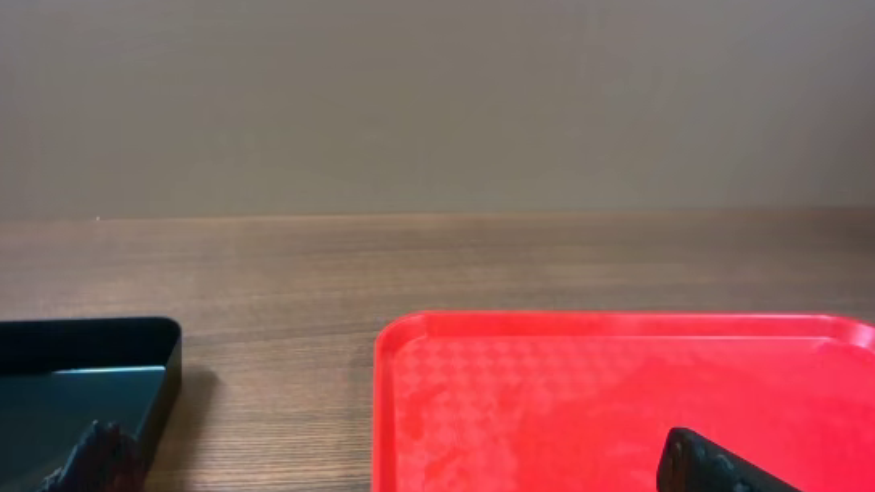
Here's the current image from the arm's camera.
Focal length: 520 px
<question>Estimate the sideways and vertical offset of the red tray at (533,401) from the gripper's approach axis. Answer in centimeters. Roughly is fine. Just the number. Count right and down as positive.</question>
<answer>(9, 16)</answer>
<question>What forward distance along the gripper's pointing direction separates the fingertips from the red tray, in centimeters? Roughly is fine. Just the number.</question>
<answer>21</answer>
